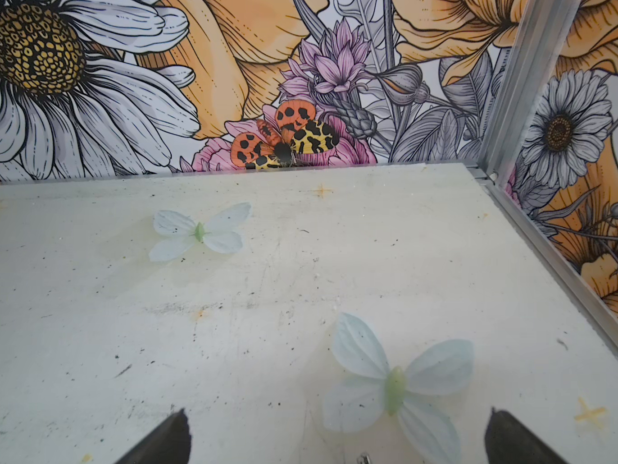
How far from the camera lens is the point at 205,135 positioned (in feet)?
1.433

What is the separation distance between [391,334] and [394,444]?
72 millimetres

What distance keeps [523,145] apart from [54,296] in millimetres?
554

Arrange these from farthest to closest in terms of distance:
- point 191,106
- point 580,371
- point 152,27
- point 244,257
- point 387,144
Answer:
point 387,144 → point 191,106 → point 152,27 → point 244,257 → point 580,371

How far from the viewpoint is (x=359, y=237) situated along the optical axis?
12.18 inches

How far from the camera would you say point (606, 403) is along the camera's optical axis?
172mm

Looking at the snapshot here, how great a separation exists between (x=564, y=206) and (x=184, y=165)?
0.498m

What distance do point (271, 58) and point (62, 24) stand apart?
8.46 inches

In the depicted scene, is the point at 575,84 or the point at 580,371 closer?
the point at 580,371

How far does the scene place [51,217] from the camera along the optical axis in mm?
369

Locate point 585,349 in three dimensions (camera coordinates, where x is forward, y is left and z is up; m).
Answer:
(0.200, -0.207, -0.081)

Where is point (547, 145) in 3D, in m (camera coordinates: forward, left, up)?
(0.358, -0.299, 0.100)

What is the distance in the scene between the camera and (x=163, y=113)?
16.52 inches

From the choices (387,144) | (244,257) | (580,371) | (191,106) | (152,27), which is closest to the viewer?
(580,371)

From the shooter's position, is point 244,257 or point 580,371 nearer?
point 580,371

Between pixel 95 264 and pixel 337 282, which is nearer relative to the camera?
pixel 337 282

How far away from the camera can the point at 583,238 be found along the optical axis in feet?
1.007

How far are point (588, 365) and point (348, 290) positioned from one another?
18.2cm

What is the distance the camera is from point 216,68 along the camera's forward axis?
1.276 ft

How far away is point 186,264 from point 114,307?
0.209ft

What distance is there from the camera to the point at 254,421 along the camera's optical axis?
0.609ft

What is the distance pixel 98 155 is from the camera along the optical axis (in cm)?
45.1

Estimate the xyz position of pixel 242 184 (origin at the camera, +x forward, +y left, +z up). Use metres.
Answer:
(0.399, 0.081, 0.054)
